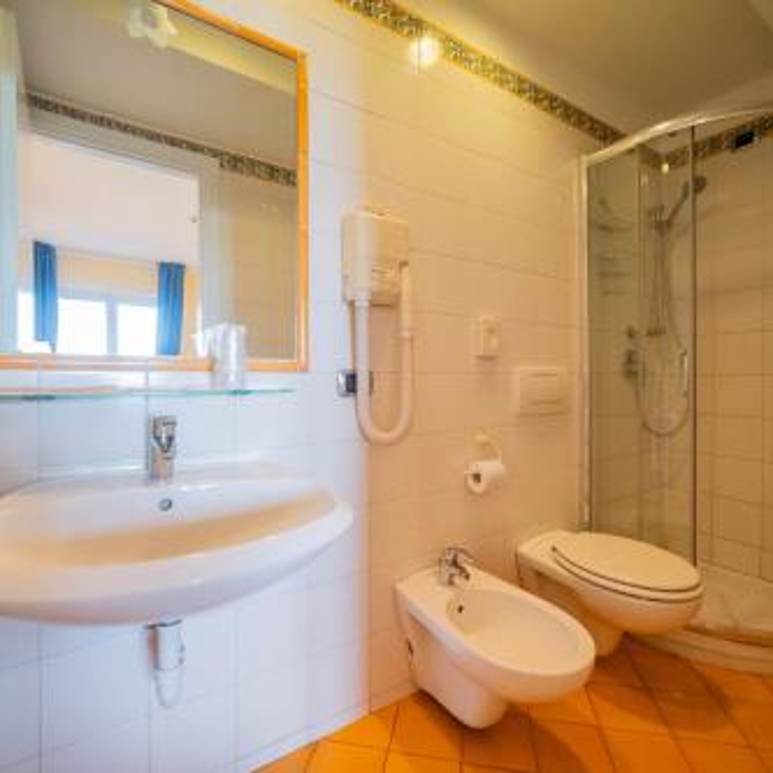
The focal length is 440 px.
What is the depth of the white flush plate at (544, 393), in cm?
169.0
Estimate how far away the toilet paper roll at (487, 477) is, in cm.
145.4
